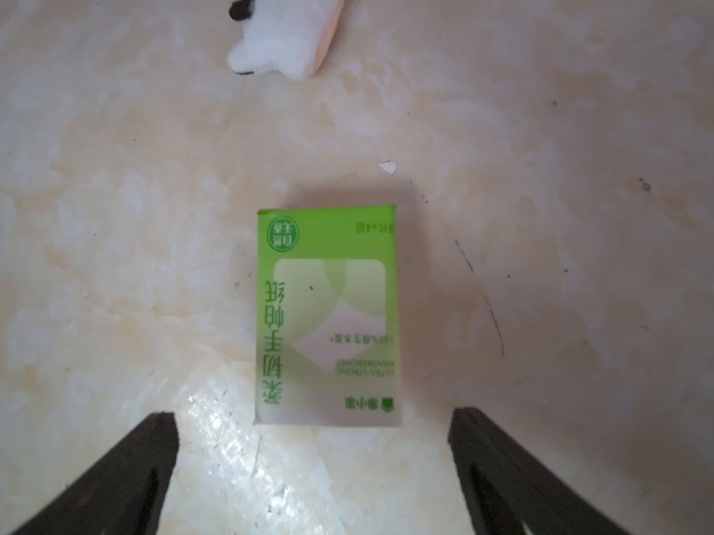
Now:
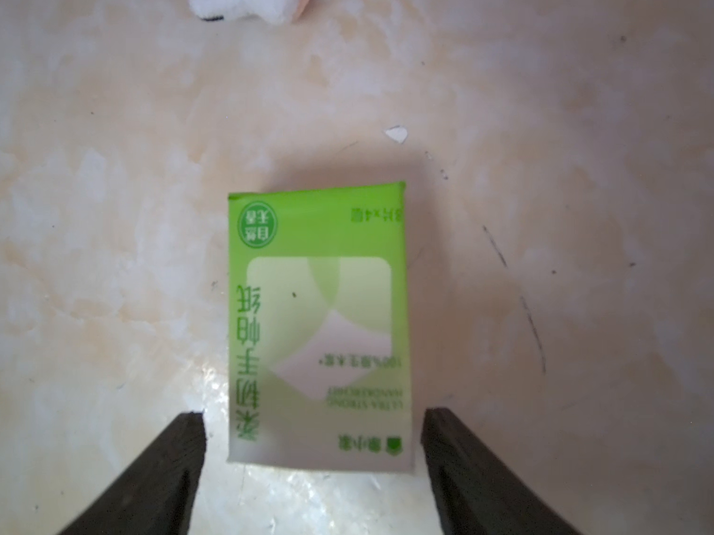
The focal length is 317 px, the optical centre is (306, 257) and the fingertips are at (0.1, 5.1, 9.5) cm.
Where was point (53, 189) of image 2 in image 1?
[96, 203]
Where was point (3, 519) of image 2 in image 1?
[32, 498]
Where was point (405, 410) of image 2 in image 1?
[396, 377]
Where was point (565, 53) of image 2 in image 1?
[514, 111]
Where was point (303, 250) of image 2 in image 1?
[318, 254]
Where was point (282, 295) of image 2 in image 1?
[302, 288]
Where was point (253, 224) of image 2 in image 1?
[279, 233]
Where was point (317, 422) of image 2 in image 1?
[327, 387]
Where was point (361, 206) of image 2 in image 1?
[363, 221]
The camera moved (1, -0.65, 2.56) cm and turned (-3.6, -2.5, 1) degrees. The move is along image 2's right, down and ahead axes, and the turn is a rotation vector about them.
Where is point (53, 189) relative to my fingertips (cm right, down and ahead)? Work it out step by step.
Same point in image 1: (96, 203)
Lens distortion: small
Corrected for the turn = (96, 203) rotated by (3.6, 2.5, -1) degrees = (112, 188)
Disparity in x = 112 - 53 = 59 px
Pixels from centre = 112 - 306 = -194 px
Depth = (focal length * move right - pixels from centre * move ahead) / disparity = (317 * 1 - (-194) * 2.56) / 59 = (317 - (-496.64)) / 59 = 813.64 / 59 = 13.8 cm
Right of the camera: about -11.1 cm
Down from the camera: about -2.8 cm
Offset = (right, down, depth) - fingertips = (-11.1, -2.8, 13.8) - (0.1, 5.1, 9.5) = (-11.2, -7.9, 4.3) cm
Is that point where the fingertips would close? no
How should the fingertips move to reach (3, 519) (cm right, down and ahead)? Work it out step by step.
Same point in image 1: (32, 498)
Lens distortion: small
Corrected for the turn = (32, 498) rotated by (3.6, 2.5, -1) degrees = (70, 465)
Disparity in x = 70 - 3 = 67 px
Pixels from centre = 70 - 306 = -236 px
Depth = (focal length * move right - pixels from centre * move ahead) / disparity = (317 * 1 - (-236) * 2.56) / 67 = (317 - (-604.16)) / 67 = 921.16 / 67 = 13.7 cm
Right of the camera: about -13.1 cm
Down from the camera: about 10.6 cm
Offset = (right, down, depth) - fingertips = (-13.1, 10.6, 13.7) - (0.1, 5.1, 9.5) = (-13.2, 5.5, 4.2) cm
Is that point where the fingertips would close? no
